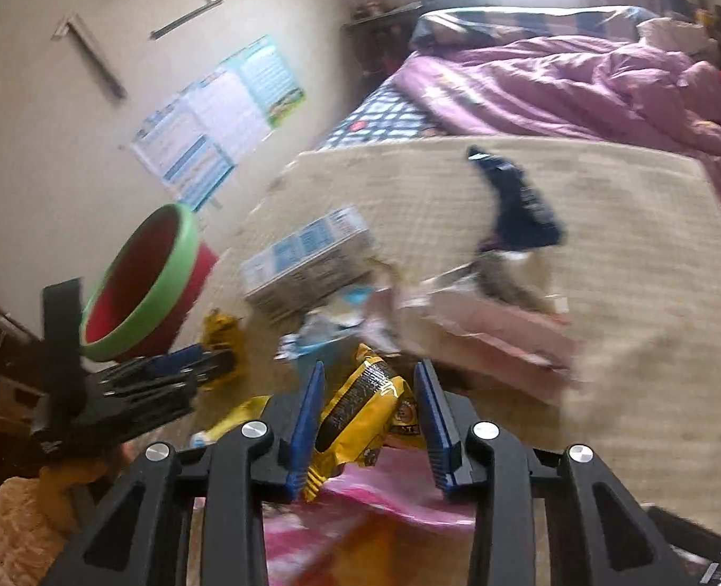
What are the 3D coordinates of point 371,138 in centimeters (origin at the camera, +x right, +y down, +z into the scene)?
(3.6, -54.2, 105.6)

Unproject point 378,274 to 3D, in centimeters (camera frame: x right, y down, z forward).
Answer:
(1.5, -1.5, 26.6)

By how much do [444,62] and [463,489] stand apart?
1.60 m

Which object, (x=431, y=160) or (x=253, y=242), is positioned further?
(x=253, y=242)

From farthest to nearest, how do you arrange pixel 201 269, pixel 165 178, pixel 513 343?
pixel 165 178 > pixel 201 269 > pixel 513 343

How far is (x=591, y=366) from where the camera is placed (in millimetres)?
160

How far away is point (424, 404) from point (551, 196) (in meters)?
0.24

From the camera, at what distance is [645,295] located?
0.536 ft

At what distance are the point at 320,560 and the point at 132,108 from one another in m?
1.75

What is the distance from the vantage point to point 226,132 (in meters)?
1.56

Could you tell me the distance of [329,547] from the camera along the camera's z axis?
12.3 centimetres

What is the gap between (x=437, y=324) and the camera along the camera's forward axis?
0.493 ft

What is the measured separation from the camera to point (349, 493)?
13.1 centimetres

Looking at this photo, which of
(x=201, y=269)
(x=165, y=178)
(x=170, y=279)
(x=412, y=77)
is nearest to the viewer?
(x=170, y=279)

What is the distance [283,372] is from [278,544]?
0.457ft

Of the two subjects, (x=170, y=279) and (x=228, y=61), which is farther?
(x=228, y=61)

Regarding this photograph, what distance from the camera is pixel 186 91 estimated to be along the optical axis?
4.180 ft

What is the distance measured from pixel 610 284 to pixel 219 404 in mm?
324

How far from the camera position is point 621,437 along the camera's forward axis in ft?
0.42

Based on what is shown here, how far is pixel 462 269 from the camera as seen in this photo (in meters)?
0.20

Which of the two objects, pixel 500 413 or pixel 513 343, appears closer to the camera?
pixel 513 343

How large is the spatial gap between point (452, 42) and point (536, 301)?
64.05 inches

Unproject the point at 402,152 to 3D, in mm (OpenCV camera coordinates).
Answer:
(48, -164, 352)
